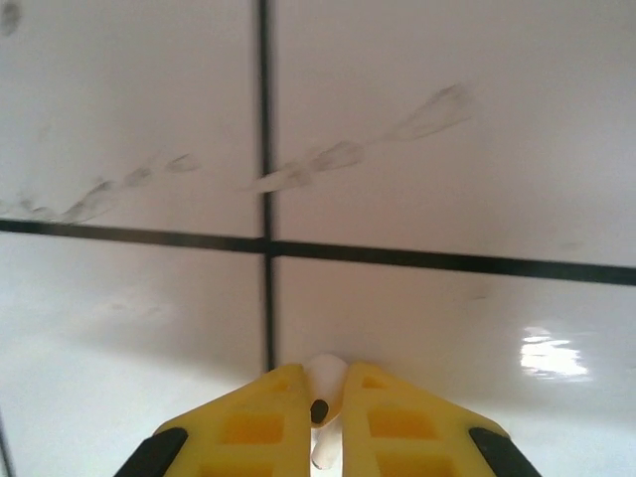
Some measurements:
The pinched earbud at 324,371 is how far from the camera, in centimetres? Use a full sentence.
The pinched earbud at 324,371 lies at roughly 9.4 centimetres from the camera.
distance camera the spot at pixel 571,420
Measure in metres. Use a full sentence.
From where the picture was taken, the spot at pixel 571,420 is about 0.087 metres away.
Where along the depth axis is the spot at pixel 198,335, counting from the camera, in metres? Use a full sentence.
The spot at pixel 198,335 is at a depth of 0.103 metres.
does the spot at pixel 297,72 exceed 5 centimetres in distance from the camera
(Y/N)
Y
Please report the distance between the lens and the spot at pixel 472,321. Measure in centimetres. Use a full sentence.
The camera sees the spot at pixel 472,321 at a depth of 8.6 centimetres.
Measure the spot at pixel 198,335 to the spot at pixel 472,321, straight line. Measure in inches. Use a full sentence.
A string stretched from the spot at pixel 198,335 to the spot at pixel 472,321 would measure 2.7 inches.
